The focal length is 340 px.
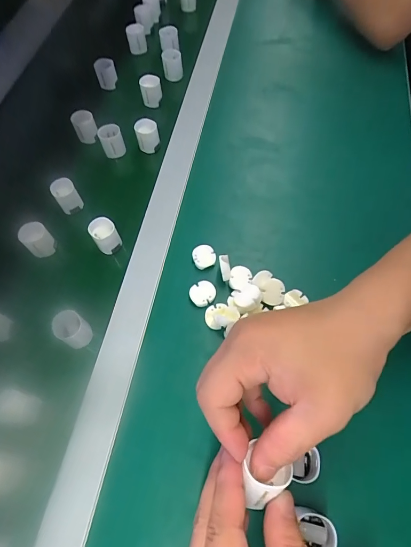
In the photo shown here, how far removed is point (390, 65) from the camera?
0.589 m

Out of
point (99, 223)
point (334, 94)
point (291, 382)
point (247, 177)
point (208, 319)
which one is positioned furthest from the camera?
point (334, 94)

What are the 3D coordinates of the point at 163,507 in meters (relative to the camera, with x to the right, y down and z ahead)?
(-0.036, 0.199, 0.291)

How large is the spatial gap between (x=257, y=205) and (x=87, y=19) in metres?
0.527

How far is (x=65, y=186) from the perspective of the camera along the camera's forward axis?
0.428 metres

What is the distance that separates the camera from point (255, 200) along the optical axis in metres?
0.435

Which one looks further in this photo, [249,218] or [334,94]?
[334,94]

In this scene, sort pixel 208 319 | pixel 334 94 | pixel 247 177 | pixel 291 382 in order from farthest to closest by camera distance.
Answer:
1. pixel 334 94
2. pixel 247 177
3. pixel 208 319
4. pixel 291 382

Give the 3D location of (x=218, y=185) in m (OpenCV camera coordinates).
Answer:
(0.017, -0.114, 0.443)

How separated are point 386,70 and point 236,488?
678 mm

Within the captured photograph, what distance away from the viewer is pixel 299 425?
0.624 feet

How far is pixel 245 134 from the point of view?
493 mm

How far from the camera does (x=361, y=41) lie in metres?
0.569

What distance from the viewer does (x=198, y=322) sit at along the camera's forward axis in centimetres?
36.2

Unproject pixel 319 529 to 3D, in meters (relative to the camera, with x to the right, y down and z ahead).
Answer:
(0.088, 0.198, 0.264)

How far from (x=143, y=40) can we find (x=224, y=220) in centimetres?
38.5

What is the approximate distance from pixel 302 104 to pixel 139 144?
0.264 m

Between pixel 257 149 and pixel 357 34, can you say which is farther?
pixel 357 34

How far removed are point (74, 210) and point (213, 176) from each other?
18.5cm

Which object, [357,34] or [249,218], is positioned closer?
[249,218]

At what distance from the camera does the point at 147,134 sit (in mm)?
465

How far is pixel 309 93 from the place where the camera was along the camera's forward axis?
0.527 metres
